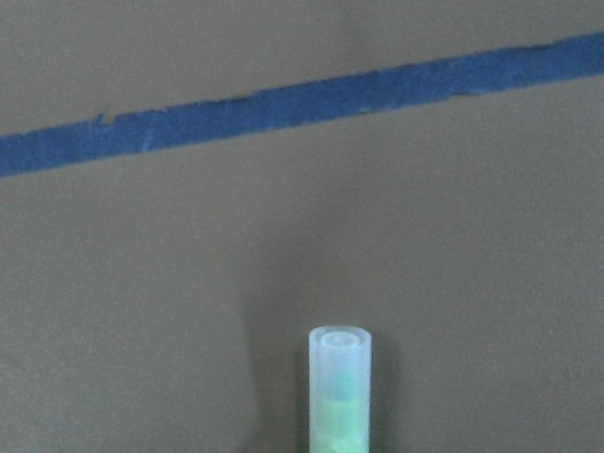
Prompt: For this image, determine the depth of the surface at (266,247).
Options: 7.4 cm | 14.2 cm | 3.9 cm
Response: 14.2 cm

Prompt: For this image, determine the depth of the surface at (146,422).
Options: 15.2 cm | 8.6 cm
Response: 15.2 cm

Prompt: For this image, determine the depth of the surface at (505,210).
Options: 14.1 cm | 29.7 cm
Response: 14.1 cm

